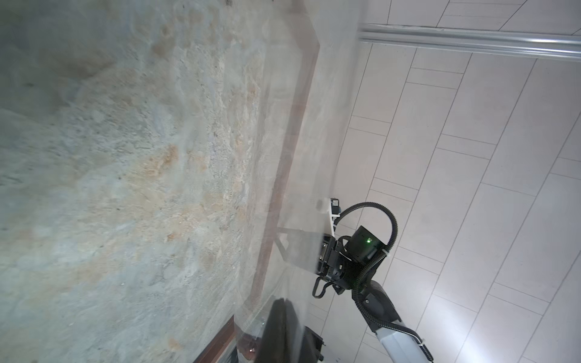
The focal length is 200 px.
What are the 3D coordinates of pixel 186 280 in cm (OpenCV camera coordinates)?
(-9.3, 8.1, 19.8)

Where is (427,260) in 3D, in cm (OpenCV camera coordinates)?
(44.8, 19.5, 62.0)

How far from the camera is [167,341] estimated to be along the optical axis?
0.198m

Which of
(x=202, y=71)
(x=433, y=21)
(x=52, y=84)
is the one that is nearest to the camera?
(x=52, y=84)

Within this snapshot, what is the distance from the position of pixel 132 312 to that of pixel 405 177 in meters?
0.695

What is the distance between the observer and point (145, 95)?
0.374ft

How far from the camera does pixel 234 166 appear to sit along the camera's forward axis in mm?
213

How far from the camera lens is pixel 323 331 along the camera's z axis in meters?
0.757

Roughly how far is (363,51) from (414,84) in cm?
18.2

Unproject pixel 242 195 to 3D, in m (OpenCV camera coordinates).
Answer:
(-0.047, 0.004, 0.248)

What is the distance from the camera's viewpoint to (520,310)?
21.52 inches

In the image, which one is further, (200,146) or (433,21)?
(433,21)

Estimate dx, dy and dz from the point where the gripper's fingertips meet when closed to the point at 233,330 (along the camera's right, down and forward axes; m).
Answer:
(-0.079, 0.166, 0.247)

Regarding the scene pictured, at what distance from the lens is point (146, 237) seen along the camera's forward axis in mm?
143

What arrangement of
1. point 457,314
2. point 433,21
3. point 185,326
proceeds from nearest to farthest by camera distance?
point 185,326
point 433,21
point 457,314

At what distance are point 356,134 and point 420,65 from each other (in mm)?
238

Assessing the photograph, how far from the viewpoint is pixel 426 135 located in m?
0.592

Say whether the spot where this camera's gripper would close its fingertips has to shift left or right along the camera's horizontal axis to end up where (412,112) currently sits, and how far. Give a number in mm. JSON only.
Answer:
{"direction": "right", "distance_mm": 391}

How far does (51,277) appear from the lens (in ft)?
0.324

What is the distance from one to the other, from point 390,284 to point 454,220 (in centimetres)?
26.6

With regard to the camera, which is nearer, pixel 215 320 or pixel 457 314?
pixel 215 320

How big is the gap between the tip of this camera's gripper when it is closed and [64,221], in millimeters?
111

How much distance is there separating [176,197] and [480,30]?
77.2cm

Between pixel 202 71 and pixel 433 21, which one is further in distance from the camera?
pixel 433 21

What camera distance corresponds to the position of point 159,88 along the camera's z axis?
12.0 centimetres

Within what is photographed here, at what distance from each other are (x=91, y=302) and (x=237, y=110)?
0.545ft

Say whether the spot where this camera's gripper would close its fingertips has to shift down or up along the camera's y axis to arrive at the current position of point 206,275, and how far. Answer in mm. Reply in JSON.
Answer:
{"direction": "down", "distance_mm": 36}
